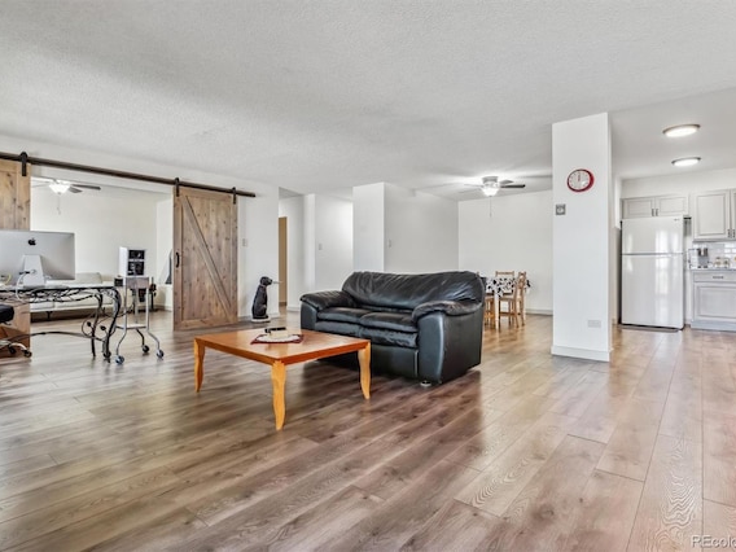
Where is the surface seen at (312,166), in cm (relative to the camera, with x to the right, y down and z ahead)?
(-83, -165, 604)

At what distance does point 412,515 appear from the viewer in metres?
1.49

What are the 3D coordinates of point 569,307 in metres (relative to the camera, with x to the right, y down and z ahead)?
(2.05, 0.32, 4.15)

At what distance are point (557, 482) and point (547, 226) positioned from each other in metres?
6.92

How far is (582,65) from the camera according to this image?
2989 mm

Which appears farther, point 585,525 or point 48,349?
point 48,349

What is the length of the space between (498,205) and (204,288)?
6021mm

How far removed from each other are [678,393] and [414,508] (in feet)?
8.17

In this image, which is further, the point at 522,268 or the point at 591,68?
the point at 522,268

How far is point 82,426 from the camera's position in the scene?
7.51 ft

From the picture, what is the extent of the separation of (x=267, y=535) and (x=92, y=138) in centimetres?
487

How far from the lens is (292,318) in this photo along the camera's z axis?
7.18m

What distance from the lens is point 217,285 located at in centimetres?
642

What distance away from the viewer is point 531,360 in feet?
13.1

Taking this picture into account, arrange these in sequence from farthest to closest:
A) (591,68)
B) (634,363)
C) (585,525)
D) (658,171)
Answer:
(658,171), (634,363), (591,68), (585,525)

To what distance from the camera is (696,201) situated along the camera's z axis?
6215 millimetres

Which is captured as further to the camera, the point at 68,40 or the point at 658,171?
the point at 658,171

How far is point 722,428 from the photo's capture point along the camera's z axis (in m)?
2.31

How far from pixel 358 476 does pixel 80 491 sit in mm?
1140

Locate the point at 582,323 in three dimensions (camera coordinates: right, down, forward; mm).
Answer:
(2148, 475, 4087)

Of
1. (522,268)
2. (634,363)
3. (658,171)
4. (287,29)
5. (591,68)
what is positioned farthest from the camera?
(522,268)

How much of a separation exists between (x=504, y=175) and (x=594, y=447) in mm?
5286

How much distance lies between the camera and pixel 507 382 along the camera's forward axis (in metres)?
3.23
